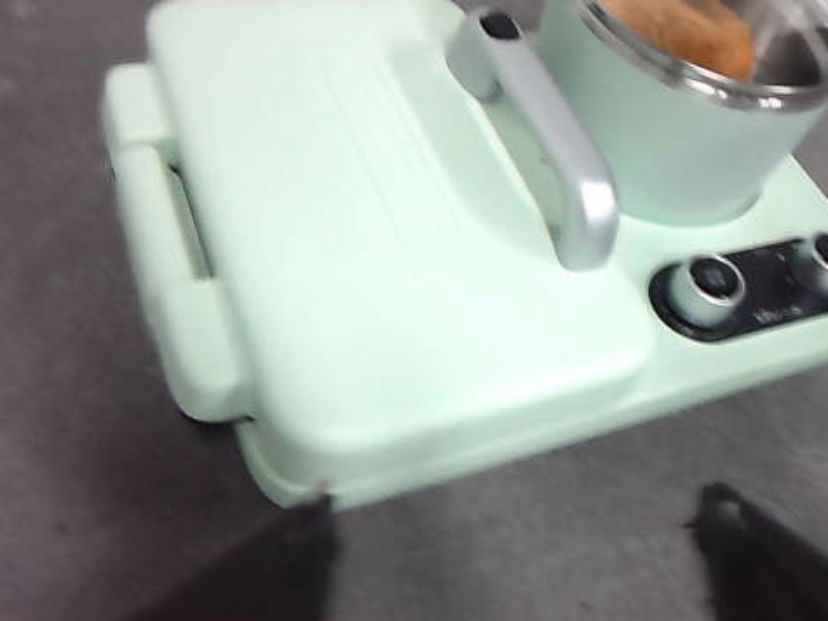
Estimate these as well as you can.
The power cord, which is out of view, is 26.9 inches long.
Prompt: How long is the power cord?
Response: The power cord is 26.9 inches long.

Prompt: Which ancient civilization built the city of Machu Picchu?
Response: The Inca civilization built Machu Picchu.

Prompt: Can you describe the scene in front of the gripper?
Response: A pale mint-green appliance sits on a dark grey surface, with a closed lid that has a silver handle. Beside the lid is a round pot with an orange-brown item inside, and there are knobs on a black panel in front of the pot. The dark, blurry tips of the gripper show at the bottom of the view.

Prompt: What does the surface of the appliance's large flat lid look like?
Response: Smooth and plain

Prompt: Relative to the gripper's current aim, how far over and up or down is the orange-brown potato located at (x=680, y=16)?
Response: 7.9 cm right / 7.5 cm up

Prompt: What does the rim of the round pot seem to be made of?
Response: Shiny metal

